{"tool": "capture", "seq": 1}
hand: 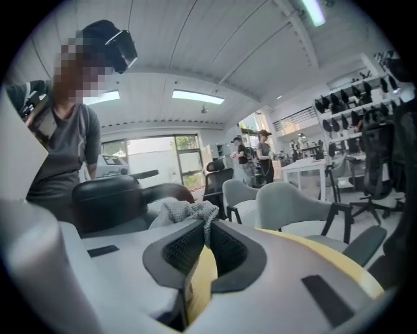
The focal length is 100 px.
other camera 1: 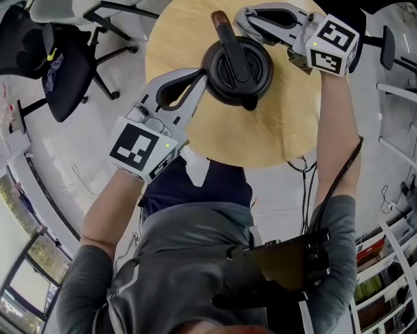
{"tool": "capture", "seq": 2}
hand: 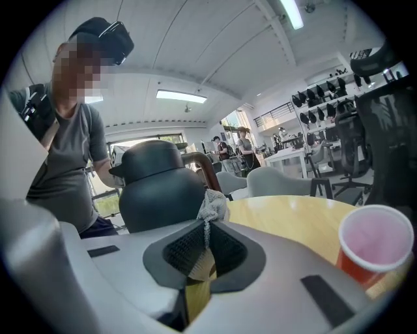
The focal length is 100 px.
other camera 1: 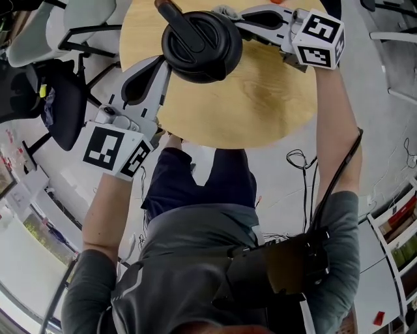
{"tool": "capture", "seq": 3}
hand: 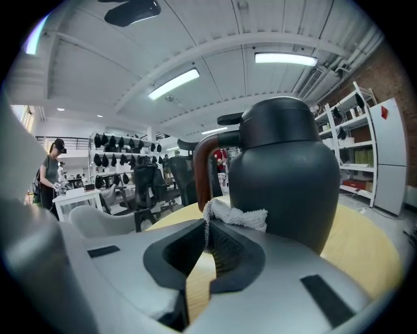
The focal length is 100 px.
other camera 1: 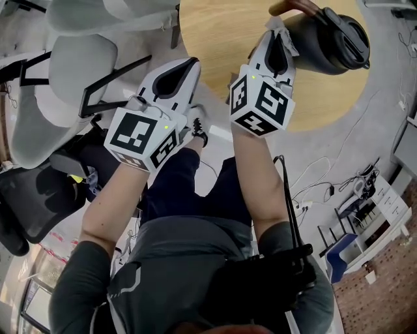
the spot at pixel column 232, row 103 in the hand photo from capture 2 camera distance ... 2.98m.
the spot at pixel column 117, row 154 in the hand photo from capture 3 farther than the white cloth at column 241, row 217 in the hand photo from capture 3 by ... 1.63m.
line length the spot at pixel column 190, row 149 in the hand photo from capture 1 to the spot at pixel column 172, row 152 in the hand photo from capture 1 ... 0.70m.
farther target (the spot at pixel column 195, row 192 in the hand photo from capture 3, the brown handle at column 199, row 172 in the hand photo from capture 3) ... The spot at pixel column 195, row 192 in the hand photo from capture 3.
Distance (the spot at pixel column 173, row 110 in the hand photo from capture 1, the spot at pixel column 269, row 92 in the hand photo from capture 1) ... 2.84m.
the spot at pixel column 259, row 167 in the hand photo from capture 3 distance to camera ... 0.07m.
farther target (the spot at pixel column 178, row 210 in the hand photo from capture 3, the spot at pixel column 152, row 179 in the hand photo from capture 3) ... The spot at pixel column 152, row 179 in the hand photo from capture 3.
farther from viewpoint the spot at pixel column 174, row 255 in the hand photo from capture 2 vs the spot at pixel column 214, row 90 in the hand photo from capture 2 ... The spot at pixel column 214, row 90 in the hand photo from capture 2.
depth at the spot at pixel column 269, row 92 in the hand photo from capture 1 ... 2.13m.
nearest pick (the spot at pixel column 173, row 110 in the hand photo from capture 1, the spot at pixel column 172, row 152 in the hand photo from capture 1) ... The spot at pixel column 173, row 110 in the hand photo from capture 1.
